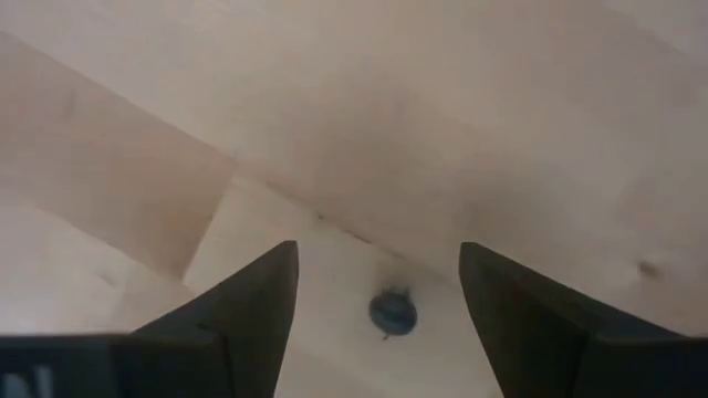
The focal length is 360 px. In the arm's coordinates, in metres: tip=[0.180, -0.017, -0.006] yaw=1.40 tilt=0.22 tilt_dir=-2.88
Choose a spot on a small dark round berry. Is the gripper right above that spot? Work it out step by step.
Small dark round berry: at (392, 313)
Going straight down, the gripper lands at: (387, 248)
Error right in the picture ≈ 0.002 m
Error up in the picture ≈ -0.022 m
Picture right, in the arm's axes = (cos(yaw), sin(yaw)) = (cos(1.40), sin(1.40)) = (0.170, 0.985)
Picture up, in the arm's axes = (-sin(yaw), cos(yaw)) = (-0.985, 0.170)
Move = error right × picture right + error up × picture up = 0.002 × (0.170, 0.985) + (-0.022) × (-0.985, 0.170) = (0.022, -0.002) m
Goal = tip + move = (0.180, -0.017) + (0.022, -0.002) = (0.202, -0.019) m
Length of the move = √(0.022² + (-0.002)²) = 0.022 m
Lined up (within 0.02 m)? 0.022 ≥ 0.02, so no
